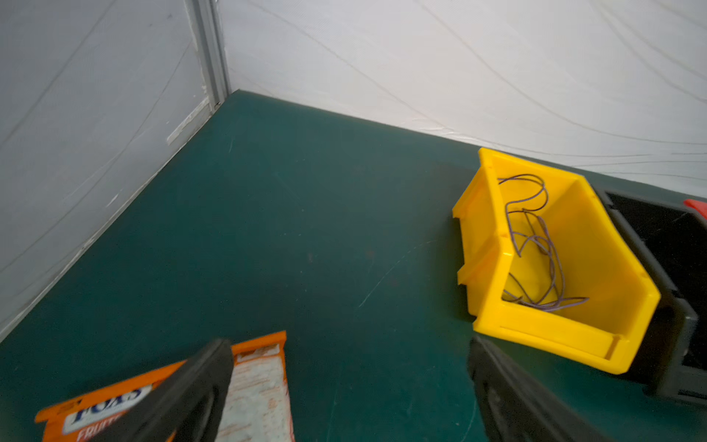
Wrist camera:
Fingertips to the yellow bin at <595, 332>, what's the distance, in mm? 218 mm
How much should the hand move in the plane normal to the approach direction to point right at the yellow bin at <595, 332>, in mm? right 192 mm, then down 76 mm
